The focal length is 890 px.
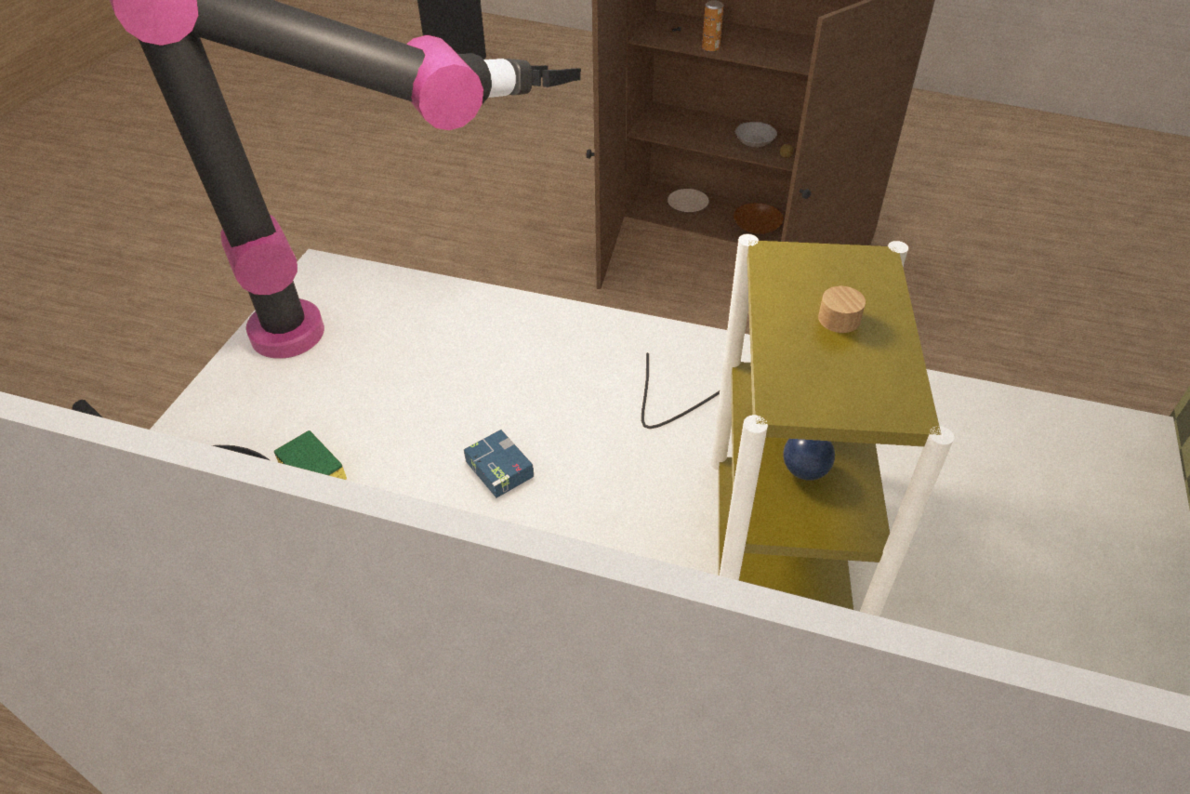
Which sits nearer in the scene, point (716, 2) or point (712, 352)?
point (712, 352)

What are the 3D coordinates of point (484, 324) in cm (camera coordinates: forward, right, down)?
(151.9, -18.8, -12.4)

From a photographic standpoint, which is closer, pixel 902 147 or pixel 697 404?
pixel 697 404

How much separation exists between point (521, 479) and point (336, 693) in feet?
1.719

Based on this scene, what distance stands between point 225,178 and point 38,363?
1868mm

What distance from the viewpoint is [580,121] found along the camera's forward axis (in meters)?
3.638

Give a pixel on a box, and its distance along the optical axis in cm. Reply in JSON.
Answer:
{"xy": [498, 463], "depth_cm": 126.7}

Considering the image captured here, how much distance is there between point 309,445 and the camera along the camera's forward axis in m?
1.288

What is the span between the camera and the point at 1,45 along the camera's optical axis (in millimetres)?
3645

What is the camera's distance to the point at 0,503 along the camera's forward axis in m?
0.710

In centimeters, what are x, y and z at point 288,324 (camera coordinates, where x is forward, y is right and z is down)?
(145.0, -49.9, -11.7)

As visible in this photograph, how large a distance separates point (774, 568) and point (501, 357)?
57.0 centimetres

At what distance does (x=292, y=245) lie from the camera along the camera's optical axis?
308.0 cm

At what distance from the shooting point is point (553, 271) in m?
2.960

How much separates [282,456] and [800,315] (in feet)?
2.520

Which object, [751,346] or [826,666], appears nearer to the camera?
[826,666]

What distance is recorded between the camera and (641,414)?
1.362 metres

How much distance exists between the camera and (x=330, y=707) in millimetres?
812
